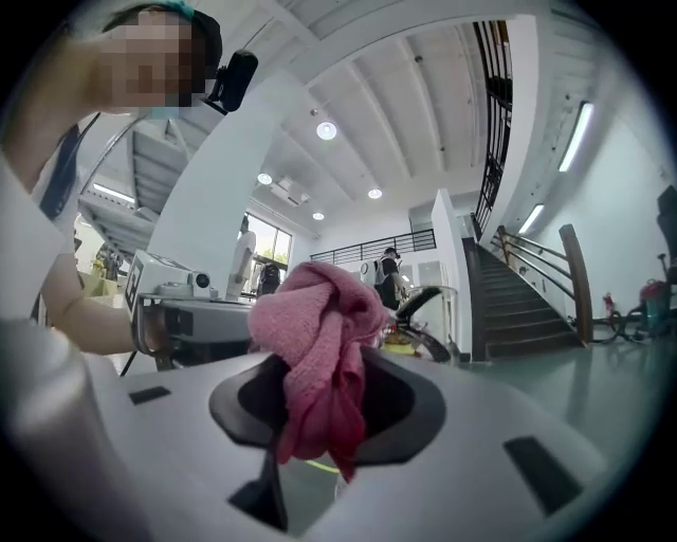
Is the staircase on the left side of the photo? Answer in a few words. No, on the right.
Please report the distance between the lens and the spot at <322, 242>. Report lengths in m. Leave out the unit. 7.29
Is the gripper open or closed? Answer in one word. Closed
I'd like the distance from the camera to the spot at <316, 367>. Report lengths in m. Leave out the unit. 0.07
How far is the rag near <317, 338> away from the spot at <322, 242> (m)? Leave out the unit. 7.34
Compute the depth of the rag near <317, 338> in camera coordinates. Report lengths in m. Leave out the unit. 0.08
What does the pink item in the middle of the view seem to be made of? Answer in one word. Fabric
